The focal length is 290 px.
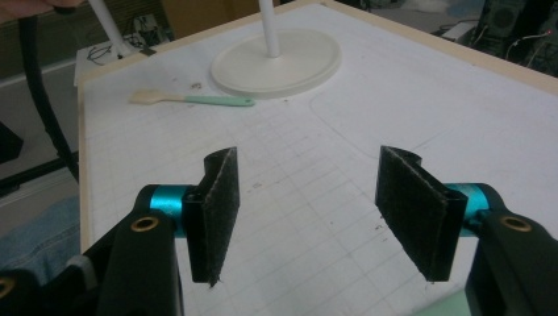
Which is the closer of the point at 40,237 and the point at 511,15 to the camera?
the point at 40,237

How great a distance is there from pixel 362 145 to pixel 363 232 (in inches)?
4.12

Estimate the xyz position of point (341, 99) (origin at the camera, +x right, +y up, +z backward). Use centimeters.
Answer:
(8.0, 7.4, -37.1)

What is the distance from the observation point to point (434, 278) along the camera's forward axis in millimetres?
74

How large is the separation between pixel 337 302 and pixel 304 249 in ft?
0.152

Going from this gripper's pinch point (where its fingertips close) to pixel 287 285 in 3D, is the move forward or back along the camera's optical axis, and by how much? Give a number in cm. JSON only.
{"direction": "forward", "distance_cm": 10.2}

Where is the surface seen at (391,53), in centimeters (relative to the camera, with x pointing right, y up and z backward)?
(17.2, 15.9, -43.8)

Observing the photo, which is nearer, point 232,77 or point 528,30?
point 232,77

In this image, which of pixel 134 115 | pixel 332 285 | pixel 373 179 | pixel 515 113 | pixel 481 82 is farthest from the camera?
pixel 134 115

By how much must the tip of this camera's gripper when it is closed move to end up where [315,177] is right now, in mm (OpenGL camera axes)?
(27, -14, -172)

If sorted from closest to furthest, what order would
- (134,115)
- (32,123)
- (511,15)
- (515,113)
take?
(515,113)
(134,115)
(511,15)
(32,123)

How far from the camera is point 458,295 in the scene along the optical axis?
0.191 metres

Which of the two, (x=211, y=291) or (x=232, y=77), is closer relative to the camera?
(x=211, y=291)

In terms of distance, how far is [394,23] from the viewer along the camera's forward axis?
0.526 m

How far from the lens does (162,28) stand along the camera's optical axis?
217.3 centimetres

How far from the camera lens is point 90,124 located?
0.413 meters

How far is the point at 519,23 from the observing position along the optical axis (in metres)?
1.226

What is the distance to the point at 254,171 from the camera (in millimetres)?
301

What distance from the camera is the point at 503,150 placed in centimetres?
27.6

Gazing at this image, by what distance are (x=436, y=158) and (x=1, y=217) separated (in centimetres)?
159.1

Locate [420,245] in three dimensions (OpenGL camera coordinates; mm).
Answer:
(38, -24, -77)

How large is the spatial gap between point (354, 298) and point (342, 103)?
236mm

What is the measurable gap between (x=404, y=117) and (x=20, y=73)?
2914mm

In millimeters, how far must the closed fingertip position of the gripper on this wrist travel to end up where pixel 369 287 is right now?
139

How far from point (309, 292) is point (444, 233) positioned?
161mm

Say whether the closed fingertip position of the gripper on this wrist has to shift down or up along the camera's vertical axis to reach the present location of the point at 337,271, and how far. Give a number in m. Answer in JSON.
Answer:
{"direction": "down", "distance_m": 0.080}

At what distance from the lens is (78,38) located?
234.8 centimetres
